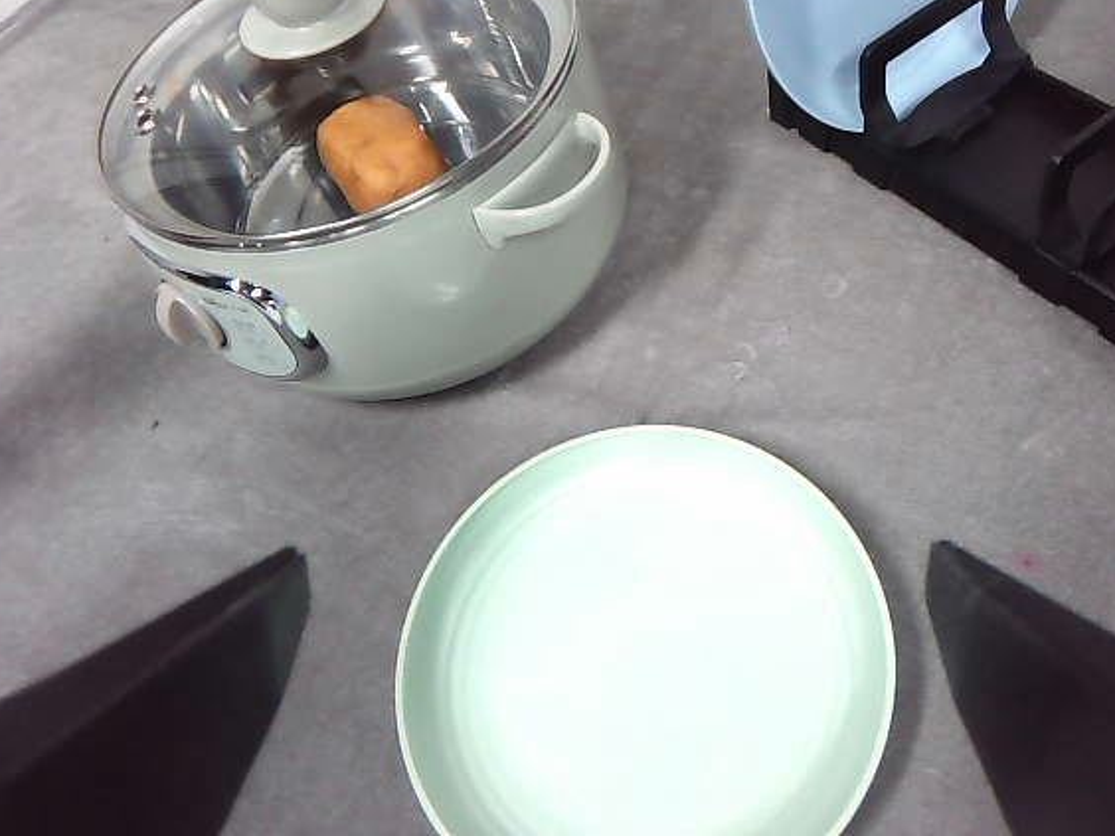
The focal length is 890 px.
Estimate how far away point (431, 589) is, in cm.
38.8
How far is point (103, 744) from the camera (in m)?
0.075
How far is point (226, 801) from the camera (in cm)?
9.4
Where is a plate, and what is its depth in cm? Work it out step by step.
Pixel: (647, 649)
Edge pixels: (404, 631), (890, 631)
Size in the image = 890 − 404 = 486 px
Real size ≈ 19.8 cm
Depth = focal length × real size ÷ size in the image = 890 × 19.8 ÷ 486 = 36.3 cm
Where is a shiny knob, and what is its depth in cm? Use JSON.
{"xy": [186, 323], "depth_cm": 42.1}
